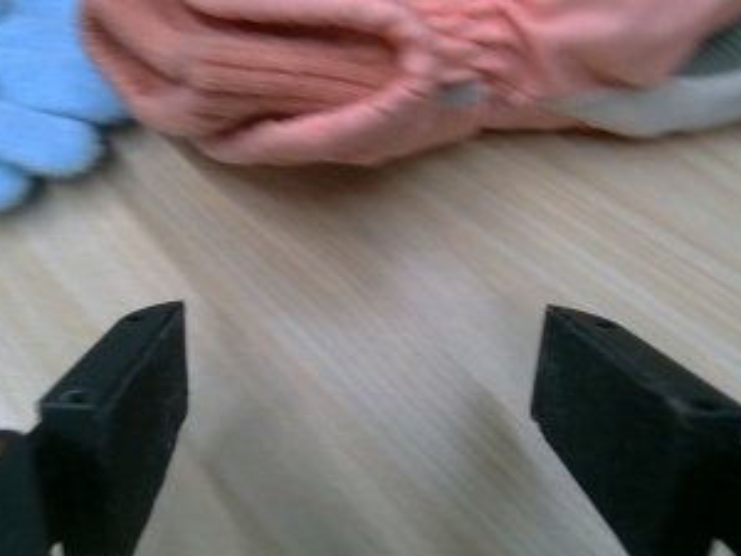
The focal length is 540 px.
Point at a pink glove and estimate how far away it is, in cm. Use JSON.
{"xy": [295, 80], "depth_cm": 9.9}
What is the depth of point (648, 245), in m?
0.132
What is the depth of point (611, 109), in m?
0.129
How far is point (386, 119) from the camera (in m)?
0.097
